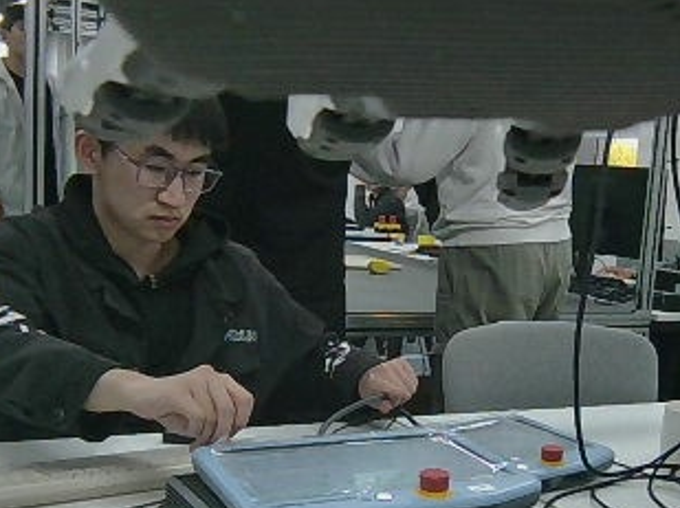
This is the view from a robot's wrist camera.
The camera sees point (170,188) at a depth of 140 cm.
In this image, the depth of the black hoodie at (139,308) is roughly 152 cm.
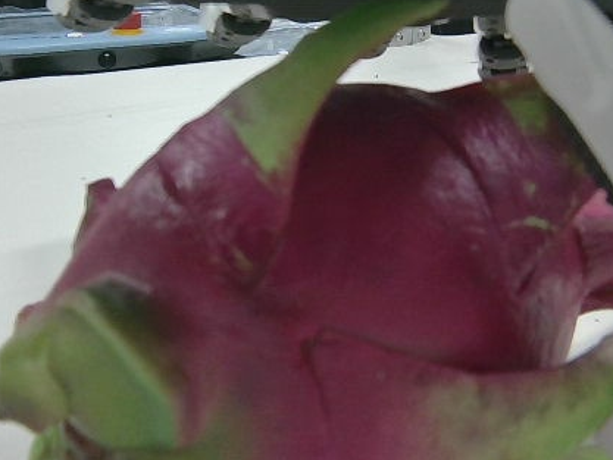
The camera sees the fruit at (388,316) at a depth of 11 cm.
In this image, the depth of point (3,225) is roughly 30 cm.
